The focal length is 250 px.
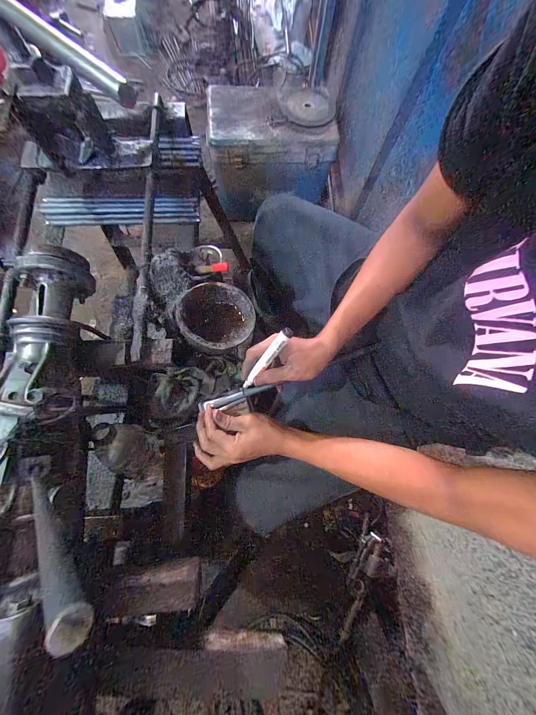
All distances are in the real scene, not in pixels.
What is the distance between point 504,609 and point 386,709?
61.3cm

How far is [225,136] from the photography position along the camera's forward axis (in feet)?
3.031

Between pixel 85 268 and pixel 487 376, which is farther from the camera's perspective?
pixel 85 268

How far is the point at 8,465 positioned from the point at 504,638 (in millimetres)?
937

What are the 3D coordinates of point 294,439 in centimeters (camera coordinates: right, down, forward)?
(4.0, 12.2, 37.6)

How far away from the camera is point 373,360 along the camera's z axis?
0.421 meters

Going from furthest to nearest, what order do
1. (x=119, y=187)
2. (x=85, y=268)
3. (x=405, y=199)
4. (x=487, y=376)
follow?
(x=405, y=199) → (x=119, y=187) → (x=85, y=268) → (x=487, y=376)

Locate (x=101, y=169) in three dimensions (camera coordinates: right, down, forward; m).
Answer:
(-0.292, -0.330, 0.441)

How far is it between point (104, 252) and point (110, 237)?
0.448 metres

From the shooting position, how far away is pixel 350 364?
0.433 m

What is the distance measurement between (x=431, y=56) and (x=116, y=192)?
2.572 ft

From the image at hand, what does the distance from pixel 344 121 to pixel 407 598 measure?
69.54 inches

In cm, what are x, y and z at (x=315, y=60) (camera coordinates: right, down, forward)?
(20.6, -130.0, 109.8)

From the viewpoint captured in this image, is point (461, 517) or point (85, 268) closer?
point (461, 517)

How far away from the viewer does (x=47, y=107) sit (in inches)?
13.94

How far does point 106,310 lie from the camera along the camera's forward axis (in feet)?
3.803

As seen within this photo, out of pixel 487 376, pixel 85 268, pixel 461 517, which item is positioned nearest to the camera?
pixel 487 376

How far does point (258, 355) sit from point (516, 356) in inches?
11.18

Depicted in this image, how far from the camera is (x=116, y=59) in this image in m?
1.522

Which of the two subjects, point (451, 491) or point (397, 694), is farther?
point (397, 694)

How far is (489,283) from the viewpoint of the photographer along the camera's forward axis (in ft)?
0.760

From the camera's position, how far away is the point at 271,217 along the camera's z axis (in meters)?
0.612

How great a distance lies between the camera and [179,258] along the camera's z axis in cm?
44.2
